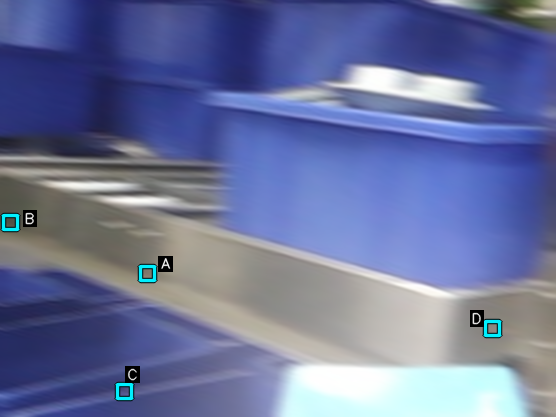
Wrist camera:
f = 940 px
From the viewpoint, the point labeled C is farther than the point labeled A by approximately 0.61 meters.
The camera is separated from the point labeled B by 1.38 meters.
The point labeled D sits 0.86 meters from the camera.
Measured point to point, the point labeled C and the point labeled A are 0.68 meters apart.
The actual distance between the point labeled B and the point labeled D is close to 0.78 meters.
